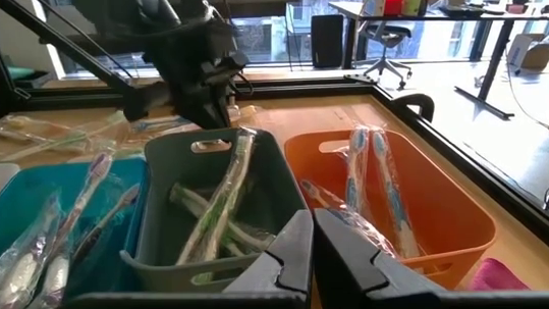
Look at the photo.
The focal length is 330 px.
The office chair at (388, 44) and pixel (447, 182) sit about eleven feet from each other.
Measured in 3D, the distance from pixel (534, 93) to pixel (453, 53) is three feet.
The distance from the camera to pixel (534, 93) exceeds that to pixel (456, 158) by nine feet.
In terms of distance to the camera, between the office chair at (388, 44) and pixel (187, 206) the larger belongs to the office chair at (388, 44).
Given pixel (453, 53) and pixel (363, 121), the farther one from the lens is pixel (453, 53).
